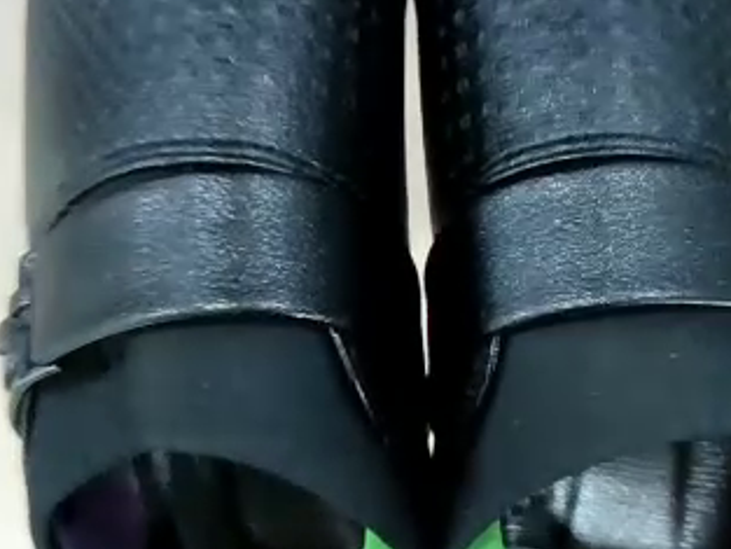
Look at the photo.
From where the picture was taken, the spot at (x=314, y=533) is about 12.4 cm away.
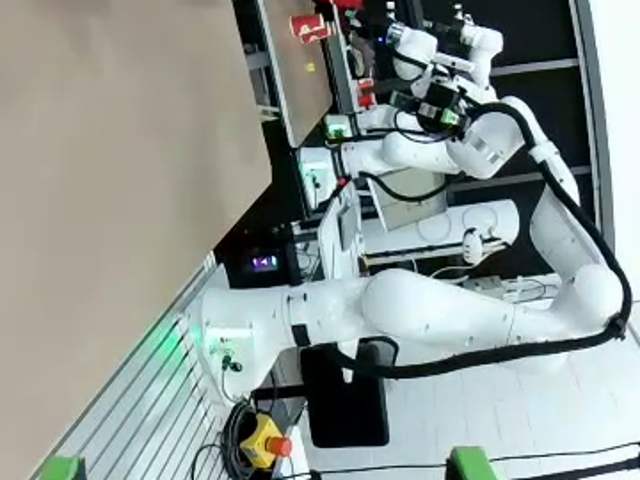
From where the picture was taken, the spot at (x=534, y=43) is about 444.2 cm away.
